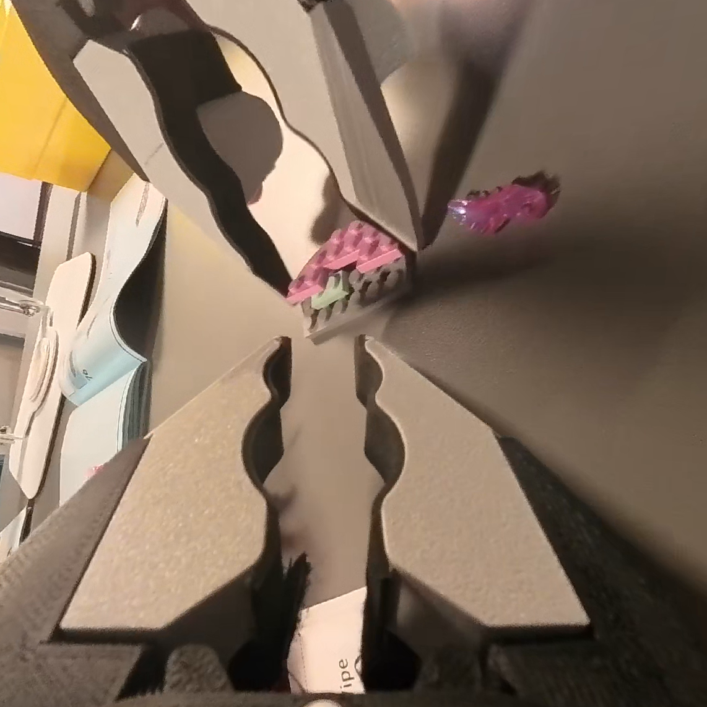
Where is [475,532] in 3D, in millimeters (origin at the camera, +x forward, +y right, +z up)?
(76, 19, -28)

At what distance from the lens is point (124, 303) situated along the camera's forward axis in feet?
1.152

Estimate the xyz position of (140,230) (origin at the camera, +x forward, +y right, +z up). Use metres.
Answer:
(0.362, -0.155, 0.086)

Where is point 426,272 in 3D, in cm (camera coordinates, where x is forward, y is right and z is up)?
(15.3, 2.1, 2.3)

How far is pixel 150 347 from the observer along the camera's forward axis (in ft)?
0.981

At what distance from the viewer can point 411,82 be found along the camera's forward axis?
181mm

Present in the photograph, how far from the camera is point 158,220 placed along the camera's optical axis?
12.87 inches

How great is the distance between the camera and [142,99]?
6.13 inches

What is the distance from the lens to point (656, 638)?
0.062m

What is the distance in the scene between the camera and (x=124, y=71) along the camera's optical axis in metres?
0.153

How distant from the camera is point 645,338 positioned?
0.346 feet

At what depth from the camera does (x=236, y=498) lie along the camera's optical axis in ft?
0.261
